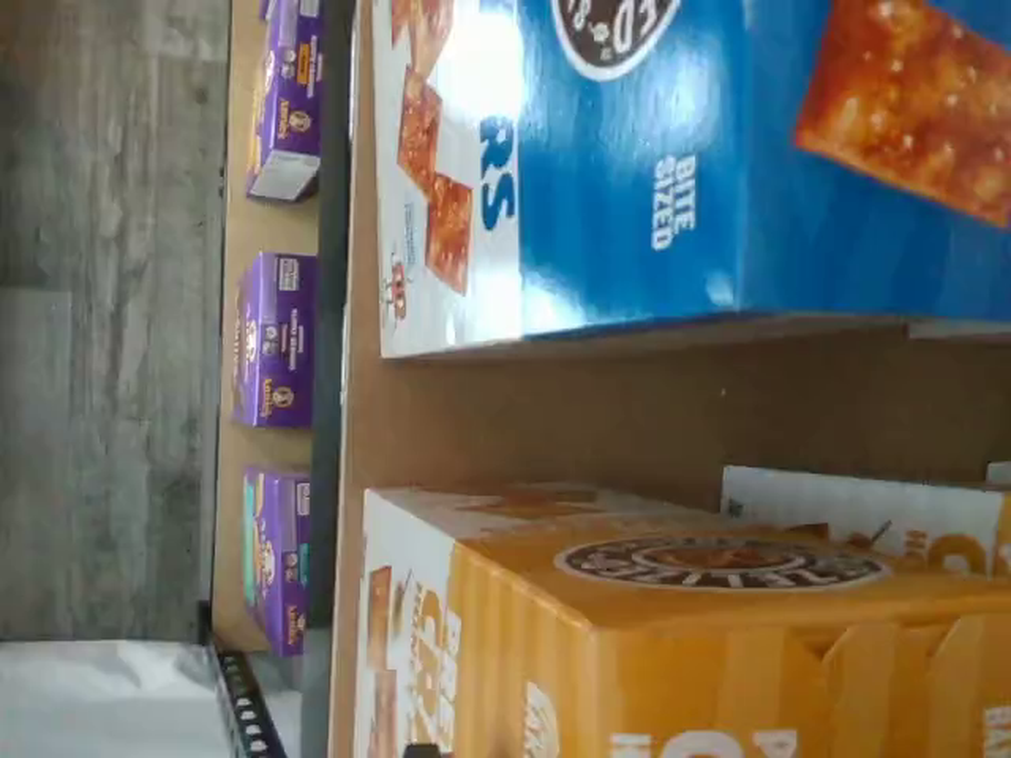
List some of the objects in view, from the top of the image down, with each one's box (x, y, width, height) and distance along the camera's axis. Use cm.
1. blue cracker box: [373, 0, 638, 355]; 18.3 cm
2. purple snack box: [246, 0, 78, 201]; 75.8 cm
3. purple snack box: [232, 253, 84, 175]; 75.0 cm
4. purple snack box: [243, 466, 67, 191]; 75.9 cm

